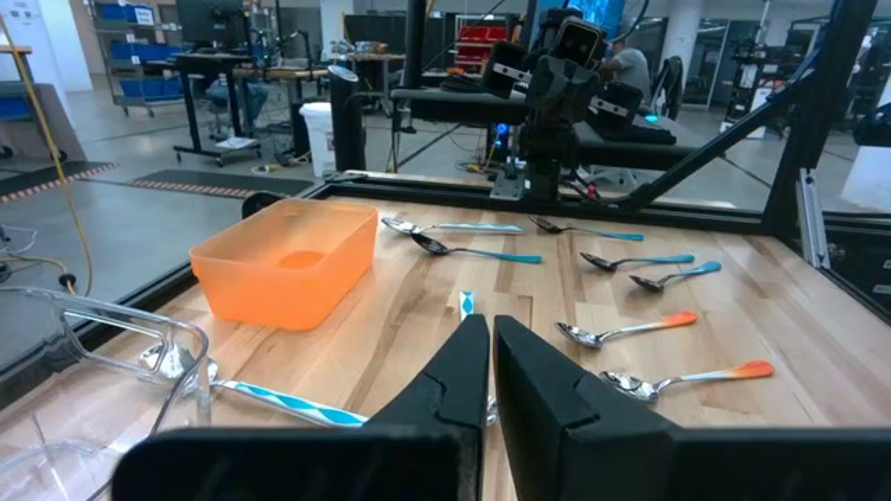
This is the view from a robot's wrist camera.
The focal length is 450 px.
Sweeping the spoon at (753, 369) closer to the light-blue patterned handle at (329, 416): fingers go on which side of the spoon at (753, 369), right or left, in the camera view?
Right
Reading the scene left to right like a line of text, which comes first, the light-blue patterned handle at (329, 416) or the spoon at (753, 369)?
The light-blue patterned handle
